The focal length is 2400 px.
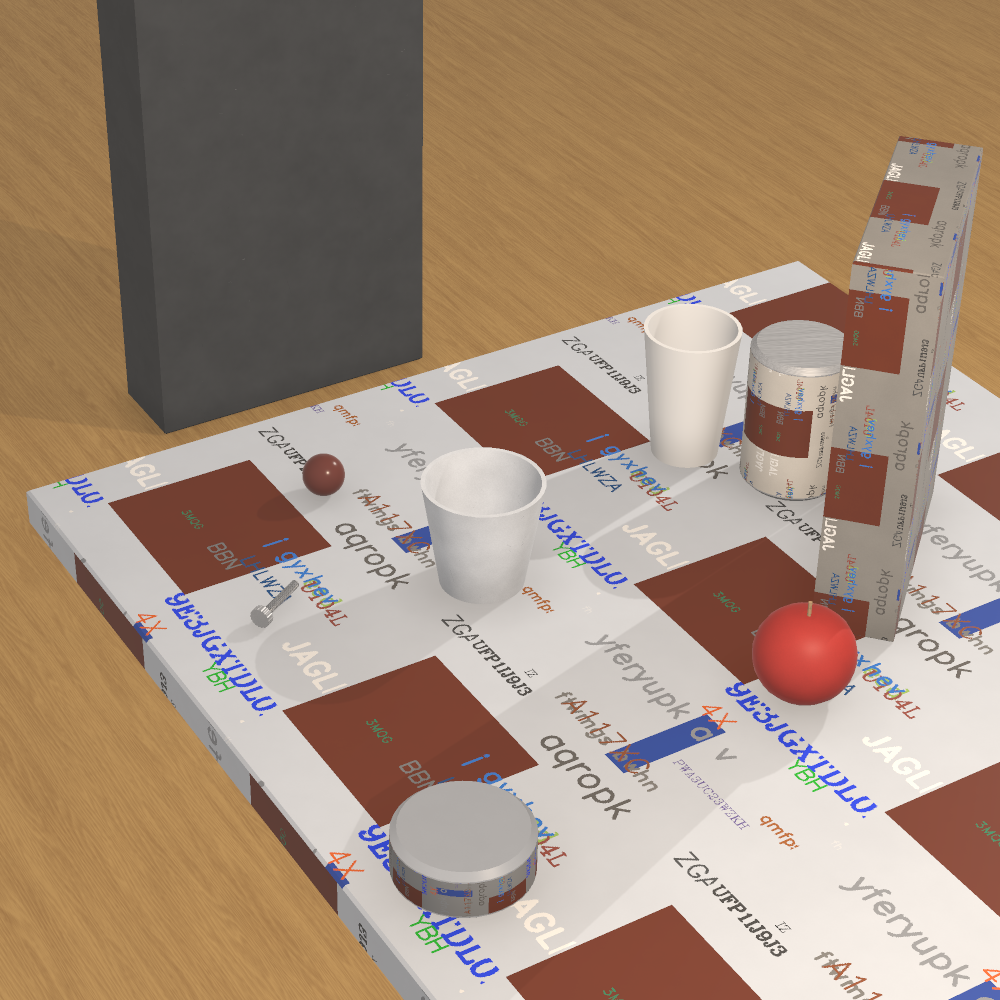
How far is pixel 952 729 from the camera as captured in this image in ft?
4.903

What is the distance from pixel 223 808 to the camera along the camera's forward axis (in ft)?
8.401

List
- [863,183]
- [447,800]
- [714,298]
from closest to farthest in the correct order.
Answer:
1. [447,800]
2. [714,298]
3. [863,183]

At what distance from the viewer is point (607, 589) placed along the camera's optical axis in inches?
63.37

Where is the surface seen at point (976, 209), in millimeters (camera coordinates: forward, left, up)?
(3747, -745, 454)

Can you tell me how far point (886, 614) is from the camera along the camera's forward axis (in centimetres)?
155.6

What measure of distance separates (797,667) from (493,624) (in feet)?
0.701

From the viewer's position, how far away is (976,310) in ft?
11.426

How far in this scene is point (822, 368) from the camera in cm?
164.0

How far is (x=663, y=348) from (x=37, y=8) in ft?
9.611

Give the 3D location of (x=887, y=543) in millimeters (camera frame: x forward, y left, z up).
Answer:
(1526, -247, -28)

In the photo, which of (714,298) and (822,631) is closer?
(822,631)

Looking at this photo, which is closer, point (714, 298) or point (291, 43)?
point (714, 298)

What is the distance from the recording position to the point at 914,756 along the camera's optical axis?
1472 millimetres

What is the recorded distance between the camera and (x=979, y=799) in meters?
1.440

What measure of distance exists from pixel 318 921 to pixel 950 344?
3.595 feet

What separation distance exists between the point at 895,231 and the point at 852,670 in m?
0.273

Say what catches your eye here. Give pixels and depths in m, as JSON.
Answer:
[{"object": "can", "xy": [791, 409], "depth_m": 1.655}, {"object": "cup", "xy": [482, 542], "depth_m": 1.554}]
